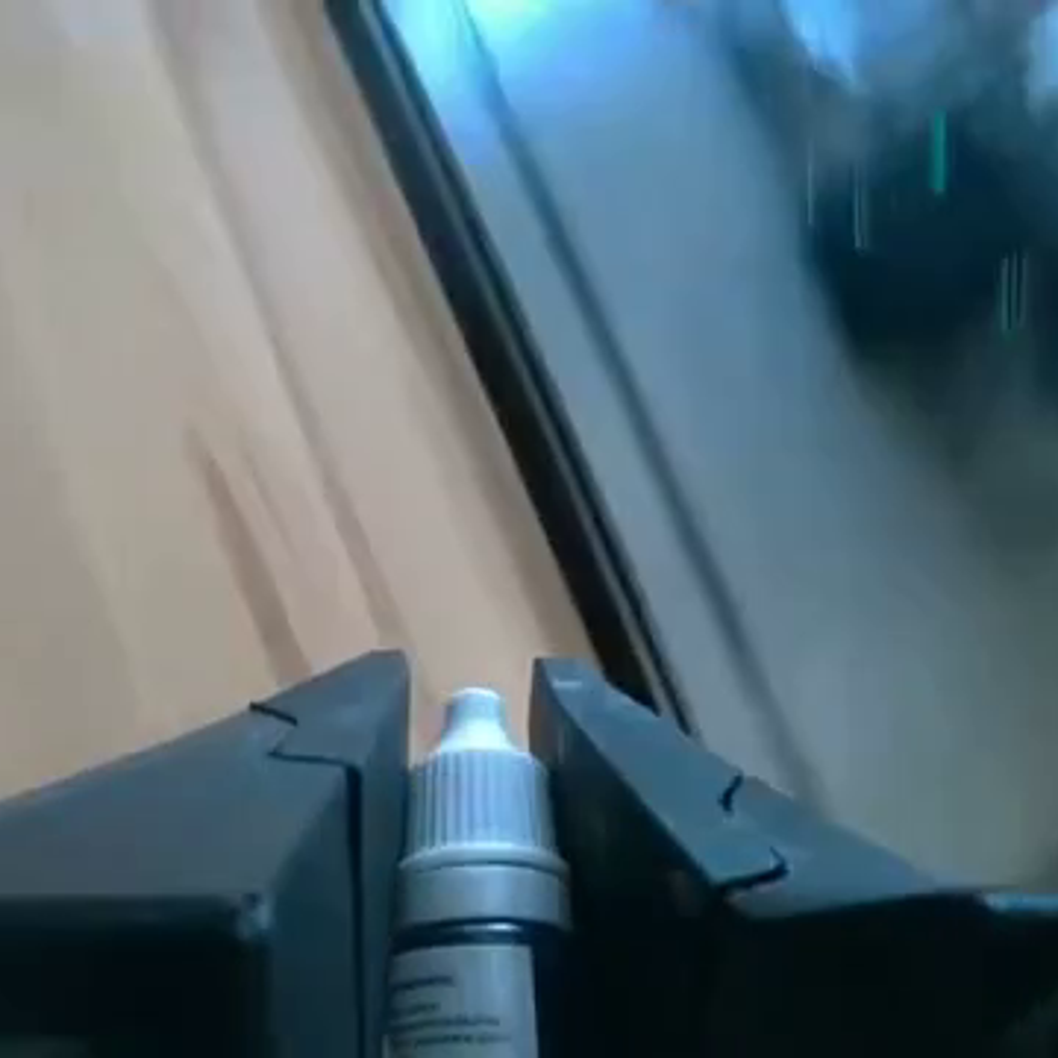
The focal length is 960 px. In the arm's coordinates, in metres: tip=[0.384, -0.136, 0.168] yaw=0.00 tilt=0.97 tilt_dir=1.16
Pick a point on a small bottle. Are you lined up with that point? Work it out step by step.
Small bottle: at (483, 921)
Where the gripper would land if lowered vertically: (73, 888)
Offset right in the picture: about -0.012 m (measured in the arm's xy plane; from this camera angle, the point appears right of the landing spot)
Offset up in the picture: about -0.026 m
Picture right, in the arm's axes = (cos(yaw), sin(yaw)) = (cos(0.00), sin(0.00)) = (1.000, 0.000)
Picture up, in the arm's axes = (-sin(yaw), cos(yaw)) = (0.000, 1.000)
Move = offset right * picture right + offset up * picture up = -0.012 * (1.000, 0.000) + (-0.026) * (0.000, 1.000) = (-0.012, -0.026) m
Goal = tip + move = (0.384, -0.136) + (-0.012, -0.026) = (0.372, -0.162) m
Length of the move = sqrt((-0.012)^2 + (-0.026)^2) = 0.029 m
Lined up (within 0.02 m)? 0.029 >= 0.02, so no
